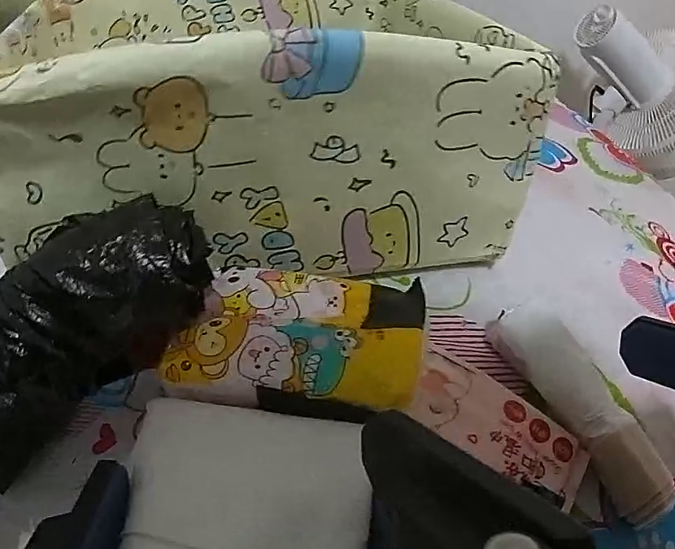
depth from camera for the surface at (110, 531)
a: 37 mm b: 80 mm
b
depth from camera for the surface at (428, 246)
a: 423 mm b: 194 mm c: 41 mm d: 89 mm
b
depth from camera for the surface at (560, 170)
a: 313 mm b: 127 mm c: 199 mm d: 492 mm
a
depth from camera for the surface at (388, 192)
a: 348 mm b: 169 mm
b
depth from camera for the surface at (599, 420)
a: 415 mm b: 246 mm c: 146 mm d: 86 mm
c
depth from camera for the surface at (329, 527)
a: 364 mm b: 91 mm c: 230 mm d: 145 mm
b
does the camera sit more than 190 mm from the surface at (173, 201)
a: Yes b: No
b
